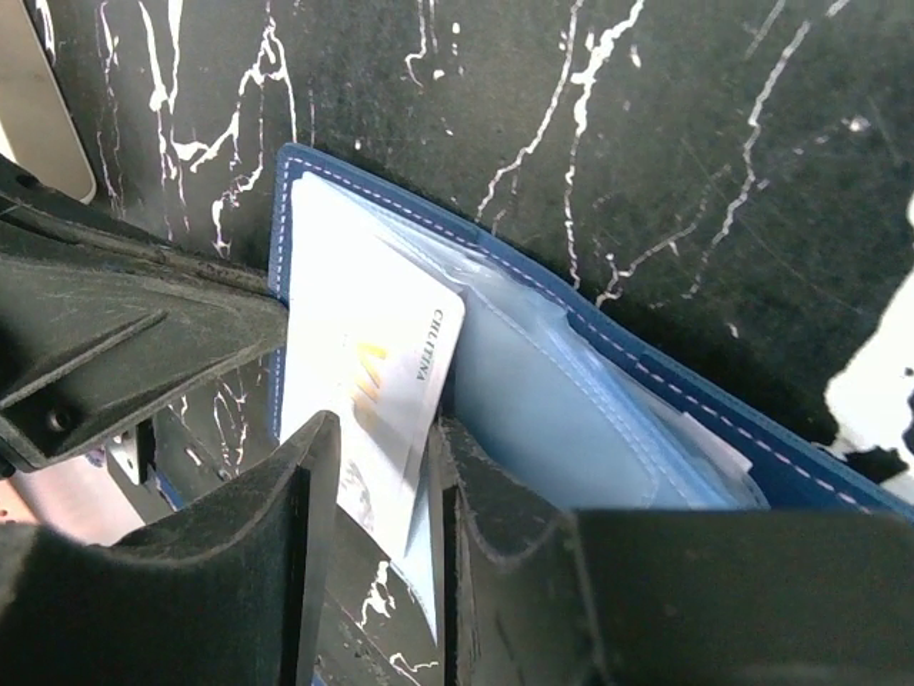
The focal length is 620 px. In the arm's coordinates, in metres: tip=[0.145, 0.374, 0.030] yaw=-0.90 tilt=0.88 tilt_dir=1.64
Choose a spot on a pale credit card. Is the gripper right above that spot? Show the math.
Pale credit card: pixel (374, 315)
Where the gripper would land: (388, 417)
Offset right in the image ≈ -0.004 m
Offset up in the image ≈ 0.025 m
Image right, in the arm's axes = (cos(yaw), sin(yaw)) = (cos(-0.90), sin(-0.90)) = (0.622, -0.783)
Image up, in the arm's axes = (-sin(yaw), cos(yaw)) = (0.783, 0.622)
Move = offset right × image right + offset up × image up = -0.004 × (0.622, -0.783) + 0.025 × (0.783, 0.622) = (0.017, 0.019) m
Target = tip + move = (0.145, 0.374) + (0.017, 0.019) = (0.162, 0.393) m
Distance to move = √(0.017² + 0.019²) = 0.025 m
Lined up (within 0.02 m)? 0.025 ≥ 0.02, so no
